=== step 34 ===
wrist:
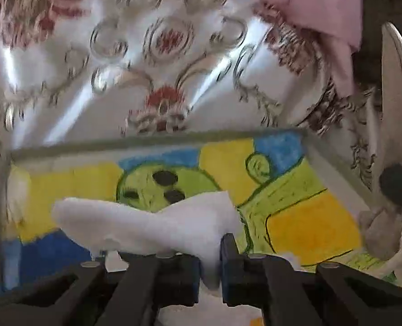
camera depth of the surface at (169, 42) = 38.2 cm.
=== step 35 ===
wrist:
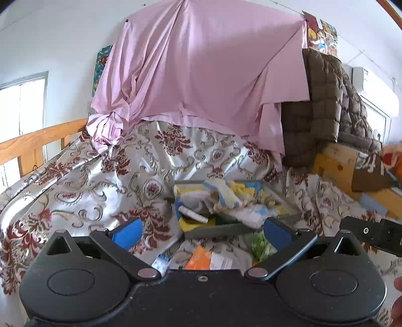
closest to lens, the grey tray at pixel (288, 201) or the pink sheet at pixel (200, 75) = The grey tray.
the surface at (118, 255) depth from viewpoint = 7.0 cm.
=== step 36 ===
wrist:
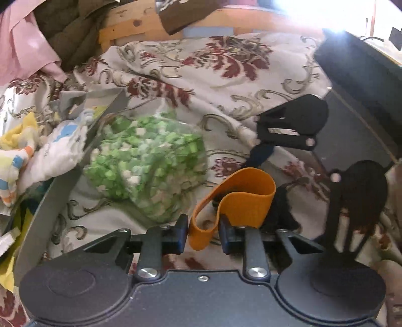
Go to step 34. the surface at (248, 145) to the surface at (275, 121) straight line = 5.6 cm.
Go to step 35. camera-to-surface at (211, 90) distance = 103.5 cm.
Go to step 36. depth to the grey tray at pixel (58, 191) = 17.1 cm.
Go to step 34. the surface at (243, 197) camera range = 34.2 cm.
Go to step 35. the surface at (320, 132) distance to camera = 67.7 cm.
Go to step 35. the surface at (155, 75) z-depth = 98.1 cm.
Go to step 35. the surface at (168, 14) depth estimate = 88.7 cm.
